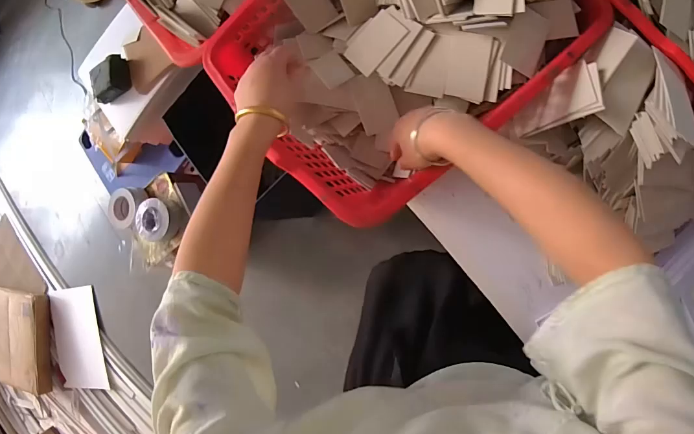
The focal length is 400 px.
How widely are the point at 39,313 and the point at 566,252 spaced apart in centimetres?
231.2

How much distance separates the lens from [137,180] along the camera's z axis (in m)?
1.429

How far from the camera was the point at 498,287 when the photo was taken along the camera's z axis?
0.579m

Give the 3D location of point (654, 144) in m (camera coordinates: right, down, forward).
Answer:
(0.357, -0.100, 0.363)

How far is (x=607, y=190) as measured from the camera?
0.492m

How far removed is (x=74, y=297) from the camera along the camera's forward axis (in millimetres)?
1692

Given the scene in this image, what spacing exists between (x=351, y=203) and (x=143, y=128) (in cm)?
105.1

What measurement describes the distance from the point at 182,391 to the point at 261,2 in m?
0.495

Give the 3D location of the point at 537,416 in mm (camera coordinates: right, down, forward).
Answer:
(155, 158, 266)

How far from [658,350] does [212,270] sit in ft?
1.218

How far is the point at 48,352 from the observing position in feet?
5.416

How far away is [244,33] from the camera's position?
1.718 ft

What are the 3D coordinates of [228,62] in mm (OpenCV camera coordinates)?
(-165, -220, 514)

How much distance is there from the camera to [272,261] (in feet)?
5.068

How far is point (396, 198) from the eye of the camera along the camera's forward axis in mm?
469

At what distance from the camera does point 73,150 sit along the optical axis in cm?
168.8

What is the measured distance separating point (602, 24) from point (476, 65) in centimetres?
18.8
